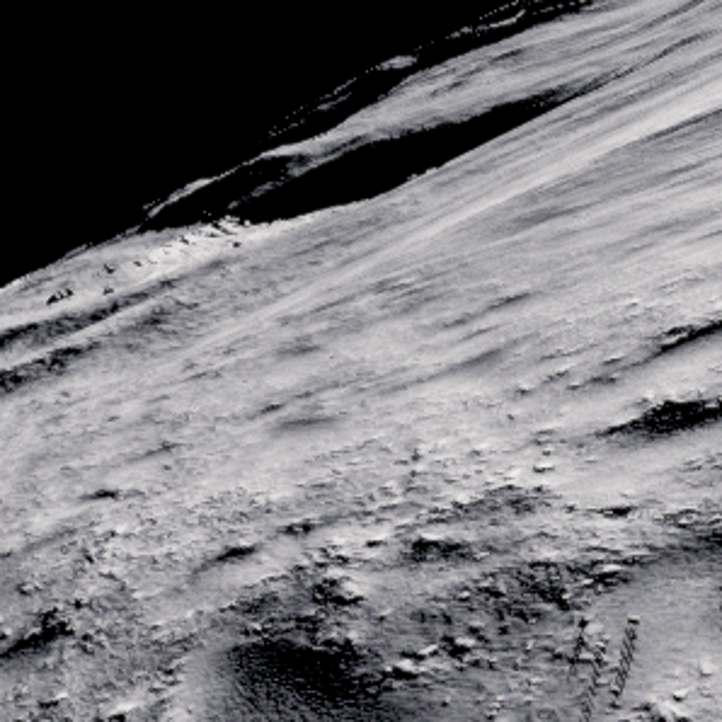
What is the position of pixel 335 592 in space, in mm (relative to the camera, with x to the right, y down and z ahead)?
(-151, 932, 3569)

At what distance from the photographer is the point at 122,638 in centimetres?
417

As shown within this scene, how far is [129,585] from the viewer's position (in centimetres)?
476

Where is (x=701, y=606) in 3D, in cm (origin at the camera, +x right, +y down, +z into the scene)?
(89, 63, 257)

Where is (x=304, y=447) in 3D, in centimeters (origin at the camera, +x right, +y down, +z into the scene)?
(-49, 63, 632)

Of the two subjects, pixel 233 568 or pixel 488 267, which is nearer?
pixel 233 568

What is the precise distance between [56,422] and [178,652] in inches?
519

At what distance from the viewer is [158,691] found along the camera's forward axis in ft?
11.6

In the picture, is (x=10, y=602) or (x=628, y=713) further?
(x=10, y=602)

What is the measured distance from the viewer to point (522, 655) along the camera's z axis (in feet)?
8.94

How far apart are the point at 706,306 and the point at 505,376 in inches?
53.5

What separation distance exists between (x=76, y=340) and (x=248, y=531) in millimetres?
69117

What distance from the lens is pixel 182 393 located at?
11.6m

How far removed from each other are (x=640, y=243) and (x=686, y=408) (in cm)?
530

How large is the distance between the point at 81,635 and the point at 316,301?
44.6 feet

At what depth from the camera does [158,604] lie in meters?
4.32

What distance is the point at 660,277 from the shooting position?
21.1 feet

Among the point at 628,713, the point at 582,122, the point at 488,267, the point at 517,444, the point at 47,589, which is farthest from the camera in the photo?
the point at 582,122

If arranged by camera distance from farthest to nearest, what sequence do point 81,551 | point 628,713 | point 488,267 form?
1. point 488,267
2. point 81,551
3. point 628,713

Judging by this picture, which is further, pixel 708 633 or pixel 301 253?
pixel 301 253

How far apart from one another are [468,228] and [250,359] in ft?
28.3

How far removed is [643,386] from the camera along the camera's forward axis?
14.5ft

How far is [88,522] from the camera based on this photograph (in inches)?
268
